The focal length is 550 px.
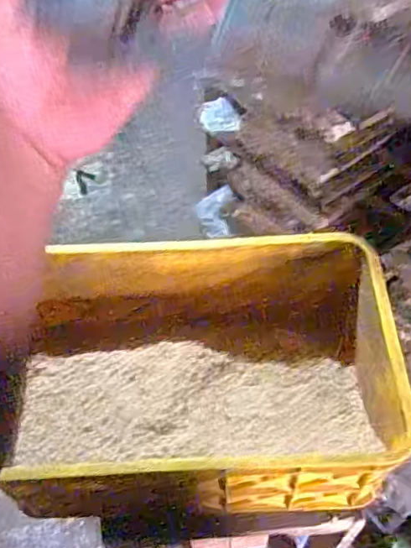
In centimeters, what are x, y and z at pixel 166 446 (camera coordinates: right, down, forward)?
(-5.5, 24.0, 74.2)

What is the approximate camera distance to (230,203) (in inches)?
48.30

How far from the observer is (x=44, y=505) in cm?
82.8

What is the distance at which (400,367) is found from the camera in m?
0.74

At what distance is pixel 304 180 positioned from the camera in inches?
41.58

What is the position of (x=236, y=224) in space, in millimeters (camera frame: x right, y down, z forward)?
(66, -104, 1236)

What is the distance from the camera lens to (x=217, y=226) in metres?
1.25

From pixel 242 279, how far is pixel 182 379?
8.43 inches

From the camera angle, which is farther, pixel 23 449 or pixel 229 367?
pixel 229 367

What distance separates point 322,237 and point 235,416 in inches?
13.01

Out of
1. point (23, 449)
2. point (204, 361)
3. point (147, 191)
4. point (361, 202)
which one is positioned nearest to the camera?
point (23, 449)

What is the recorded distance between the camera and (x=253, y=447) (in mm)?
775

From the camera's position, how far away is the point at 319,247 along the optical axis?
36.49 inches

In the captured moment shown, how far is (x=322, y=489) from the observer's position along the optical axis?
0.76 m

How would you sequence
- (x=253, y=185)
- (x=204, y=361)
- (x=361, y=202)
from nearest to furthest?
(x=204, y=361) < (x=361, y=202) < (x=253, y=185)

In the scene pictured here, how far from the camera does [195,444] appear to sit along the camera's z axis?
29.35 inches

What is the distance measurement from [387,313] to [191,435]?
0.34m

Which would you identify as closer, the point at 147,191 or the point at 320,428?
the point at 320,428

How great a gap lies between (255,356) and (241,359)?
0.03 m

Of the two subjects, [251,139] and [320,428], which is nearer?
[320,428]

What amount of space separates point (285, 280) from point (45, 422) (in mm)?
458

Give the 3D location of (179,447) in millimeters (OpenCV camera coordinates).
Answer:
(-37, 240, 740)

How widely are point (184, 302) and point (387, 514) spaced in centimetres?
82.6
